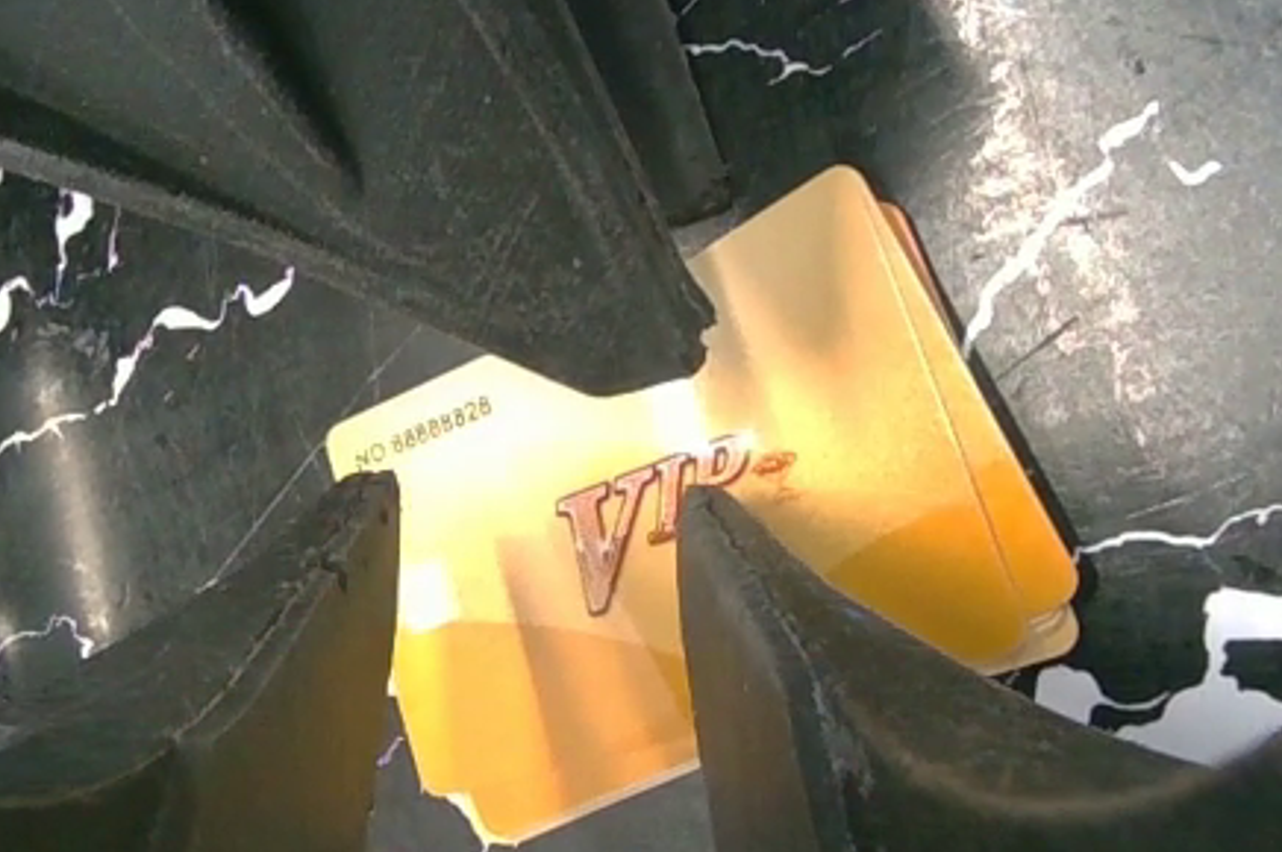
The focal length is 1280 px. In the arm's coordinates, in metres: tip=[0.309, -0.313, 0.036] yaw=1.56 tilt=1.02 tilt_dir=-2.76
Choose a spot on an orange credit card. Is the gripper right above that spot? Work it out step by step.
Orange credit card: pixel (830, 421)
Where the gripper would land: (596, 500)
Error right in the image ~ 0.032 m
Error up in the image ~ 0.010 m
Image right, in the arm's axes = (cos(yaw), sin(yaw)) = (cos(1.56), sin(1.56)) = (0.011, 1.000)
Image up, in the arm's axes = (-sin(yaw), cos(yaw)) = (-1.000, 0.011)
Move = error right * image right + error up * image up = 0.032 * (0.011, 1.000) + 0.010 * (-1.000, 0.011) = (-0.010, 0.032) m
New position = tip + move = (0.309, -0.313) + (-0.010, 0.032) = (0.299, -0.281) m
Distance to move = sqrt((-0.010)**2 + 0.032**2) = 0.034 m
Lined up (within 0.02 m)? 0.034 >= 0.02, so no
